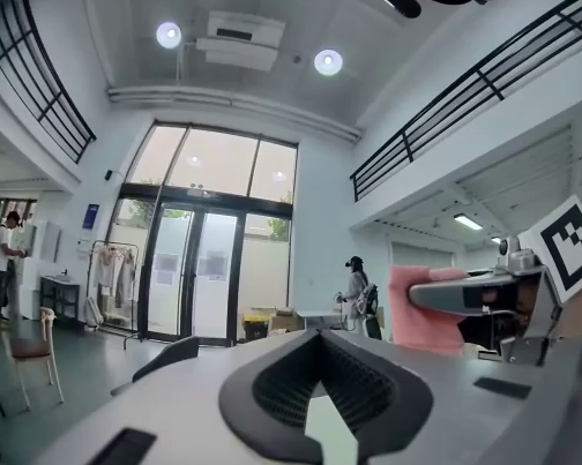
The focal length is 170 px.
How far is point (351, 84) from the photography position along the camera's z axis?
336.4 centimetres

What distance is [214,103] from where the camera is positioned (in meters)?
3.337

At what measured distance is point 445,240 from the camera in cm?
439.0

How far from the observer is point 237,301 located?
2880mm

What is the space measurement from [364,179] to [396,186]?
1229 mm

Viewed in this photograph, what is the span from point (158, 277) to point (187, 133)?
3086mm

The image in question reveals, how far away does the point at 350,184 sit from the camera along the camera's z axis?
12.768 feet

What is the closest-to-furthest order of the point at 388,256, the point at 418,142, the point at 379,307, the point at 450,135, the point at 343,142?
the point at 450,135 → the point at 418,142 → the point at 379,307 → the point at 388,256 → the point at 343,142

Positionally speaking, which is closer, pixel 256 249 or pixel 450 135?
pixel 450 135

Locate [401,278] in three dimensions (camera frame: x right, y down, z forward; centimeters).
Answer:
(11.9, 5.0, 16.2)

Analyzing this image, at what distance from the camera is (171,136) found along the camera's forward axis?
3.416m

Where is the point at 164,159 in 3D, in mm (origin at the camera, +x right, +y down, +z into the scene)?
(-2664, -1532, 3241)

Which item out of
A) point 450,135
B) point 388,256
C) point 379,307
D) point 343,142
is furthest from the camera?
point 343,142

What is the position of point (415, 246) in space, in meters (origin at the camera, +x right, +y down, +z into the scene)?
(3.368, 0.339, 4.036)

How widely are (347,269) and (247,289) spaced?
6.315 ft

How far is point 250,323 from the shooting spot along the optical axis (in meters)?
2.516

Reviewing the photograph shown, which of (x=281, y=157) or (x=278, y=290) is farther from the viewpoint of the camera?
(x=281, y=157)

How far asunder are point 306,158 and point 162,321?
4.265 metres

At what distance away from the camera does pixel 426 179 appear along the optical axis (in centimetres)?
186.7

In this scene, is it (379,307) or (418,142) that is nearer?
(418,142)

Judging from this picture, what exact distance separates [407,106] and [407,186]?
69.78 inches

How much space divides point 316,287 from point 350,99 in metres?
4.590

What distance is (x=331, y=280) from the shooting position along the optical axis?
3.151 meters
